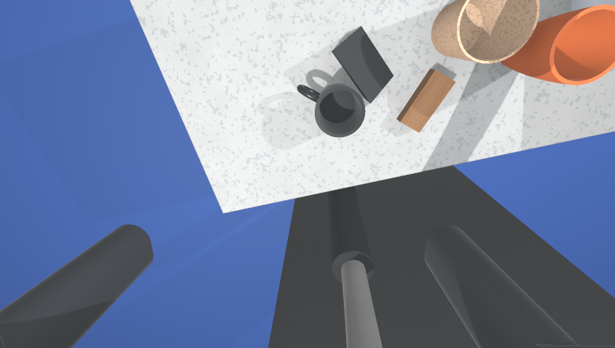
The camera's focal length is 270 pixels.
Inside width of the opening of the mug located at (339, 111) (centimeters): 6
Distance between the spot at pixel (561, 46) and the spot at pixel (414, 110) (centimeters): 19
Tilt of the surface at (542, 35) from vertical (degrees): 3
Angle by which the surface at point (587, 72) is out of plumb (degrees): 2
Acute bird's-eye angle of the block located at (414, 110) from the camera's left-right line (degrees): 62
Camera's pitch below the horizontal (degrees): 67
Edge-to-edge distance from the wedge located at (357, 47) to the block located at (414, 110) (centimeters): 4
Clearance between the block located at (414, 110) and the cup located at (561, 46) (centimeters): 7
